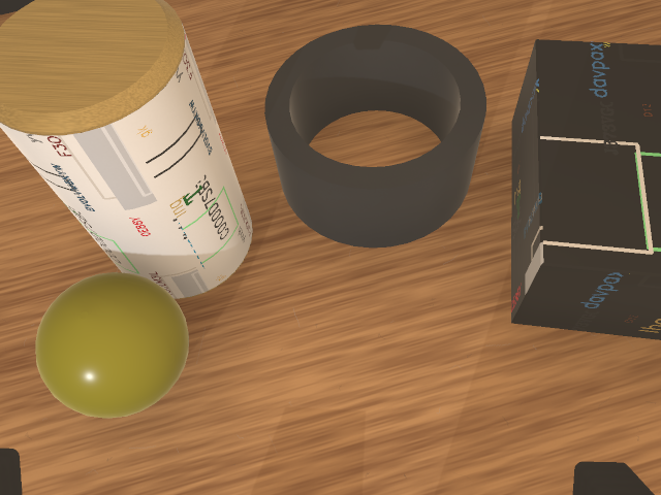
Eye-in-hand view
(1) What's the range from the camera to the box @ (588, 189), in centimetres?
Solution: 21.8
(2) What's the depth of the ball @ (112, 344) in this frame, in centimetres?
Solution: 20.3
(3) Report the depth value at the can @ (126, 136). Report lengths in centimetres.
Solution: 17.5
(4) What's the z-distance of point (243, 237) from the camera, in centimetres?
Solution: 26.4
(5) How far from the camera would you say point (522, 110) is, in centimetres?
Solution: 27.8
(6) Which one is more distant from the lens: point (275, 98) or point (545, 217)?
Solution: point (275, 98)
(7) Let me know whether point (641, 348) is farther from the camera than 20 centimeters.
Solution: Yes
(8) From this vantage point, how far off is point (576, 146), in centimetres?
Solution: 22.9
